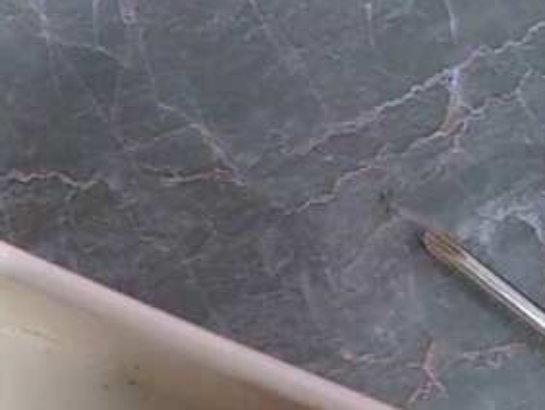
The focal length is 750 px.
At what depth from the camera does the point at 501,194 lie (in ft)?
0.54

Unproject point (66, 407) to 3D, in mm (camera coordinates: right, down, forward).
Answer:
(-37, 36, 129)

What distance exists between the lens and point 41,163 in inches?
5.38

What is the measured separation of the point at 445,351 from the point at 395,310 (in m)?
0.01

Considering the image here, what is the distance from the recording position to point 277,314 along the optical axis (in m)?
0.15

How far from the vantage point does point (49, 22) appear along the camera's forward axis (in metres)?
0.14

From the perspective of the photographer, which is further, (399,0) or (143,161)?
(399,0)

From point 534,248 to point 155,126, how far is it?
0.08 meters

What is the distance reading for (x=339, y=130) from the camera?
6.09 inches

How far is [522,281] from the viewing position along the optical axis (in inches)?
6.38

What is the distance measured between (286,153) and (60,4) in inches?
2.02

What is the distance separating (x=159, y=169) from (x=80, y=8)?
3.3cm

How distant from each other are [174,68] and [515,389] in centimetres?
9.5

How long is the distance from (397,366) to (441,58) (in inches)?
2.52

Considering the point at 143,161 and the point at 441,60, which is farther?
the point at 441,60

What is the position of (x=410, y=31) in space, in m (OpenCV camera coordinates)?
(0.028, -0.035, 0.162)

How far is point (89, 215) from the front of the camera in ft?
0.45

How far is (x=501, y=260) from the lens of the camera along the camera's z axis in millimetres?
161

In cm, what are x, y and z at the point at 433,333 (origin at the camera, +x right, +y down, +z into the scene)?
(3.3, 2.6, 15.5)

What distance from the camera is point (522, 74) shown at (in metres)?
0.17

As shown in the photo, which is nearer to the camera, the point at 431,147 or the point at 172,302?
the point at 172,302
